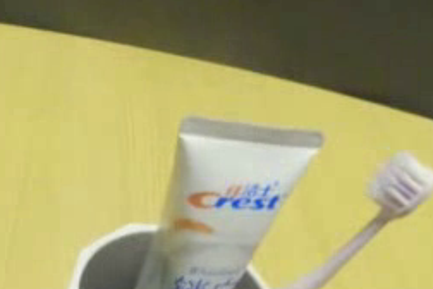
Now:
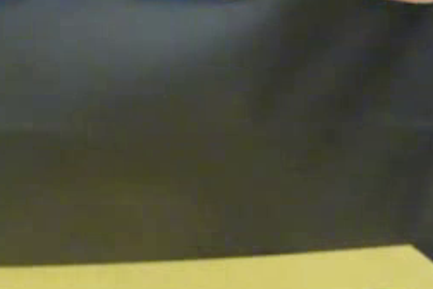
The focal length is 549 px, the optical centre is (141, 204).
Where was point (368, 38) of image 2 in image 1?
out of view
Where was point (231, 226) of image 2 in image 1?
[377, 75]
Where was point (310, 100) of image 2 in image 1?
out of view
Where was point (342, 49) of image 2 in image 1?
out of view
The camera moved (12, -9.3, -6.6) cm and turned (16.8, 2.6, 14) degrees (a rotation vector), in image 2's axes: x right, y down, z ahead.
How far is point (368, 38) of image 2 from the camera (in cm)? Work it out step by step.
Same point in image 1: out of view, so can't triangulate
Depth by eye ≈ 64.5 cm
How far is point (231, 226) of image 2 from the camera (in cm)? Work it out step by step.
Same point in image 1: (377, 75)
Lens distortion: too large to triangulate
Depth by eye ≈ 77.3 cm
